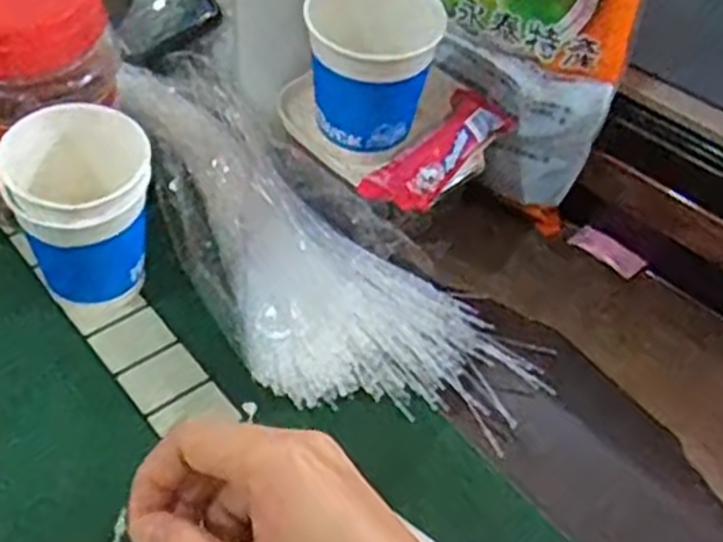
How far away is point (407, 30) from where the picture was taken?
0.480 m

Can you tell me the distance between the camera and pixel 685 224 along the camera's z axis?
518mm

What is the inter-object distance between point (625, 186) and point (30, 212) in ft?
1.103

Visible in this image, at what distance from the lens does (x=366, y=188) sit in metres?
0.461

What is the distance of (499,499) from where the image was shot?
16.89 inches

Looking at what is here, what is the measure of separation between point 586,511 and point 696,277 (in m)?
0.177

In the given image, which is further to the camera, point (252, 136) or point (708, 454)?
point (252, 136)

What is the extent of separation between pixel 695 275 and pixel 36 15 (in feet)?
1.299

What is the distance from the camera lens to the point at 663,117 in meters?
0.490

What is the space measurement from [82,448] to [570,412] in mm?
246

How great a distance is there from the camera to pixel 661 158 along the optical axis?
0.505 meters

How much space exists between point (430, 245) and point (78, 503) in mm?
247

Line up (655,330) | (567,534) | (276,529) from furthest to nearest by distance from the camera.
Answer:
(655,330) > (567,534) > (276,529)

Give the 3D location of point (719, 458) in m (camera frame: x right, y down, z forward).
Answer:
(0.186, 0.097, 0.462)

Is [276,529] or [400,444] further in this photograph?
[400,444]

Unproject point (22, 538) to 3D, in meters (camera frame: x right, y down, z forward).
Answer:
(-0.152, 0.120, 0.399)

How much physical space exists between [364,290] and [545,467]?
0.424 feet

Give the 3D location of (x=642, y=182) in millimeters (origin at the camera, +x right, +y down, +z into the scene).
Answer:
(166, -52, 523)

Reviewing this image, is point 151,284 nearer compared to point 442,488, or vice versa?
point 442,488

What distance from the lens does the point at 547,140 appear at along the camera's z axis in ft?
1.723

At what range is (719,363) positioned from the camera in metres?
0.505

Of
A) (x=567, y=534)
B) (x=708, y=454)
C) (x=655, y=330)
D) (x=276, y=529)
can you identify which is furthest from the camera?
(x=655, y=330)

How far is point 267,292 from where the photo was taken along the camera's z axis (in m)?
0.455
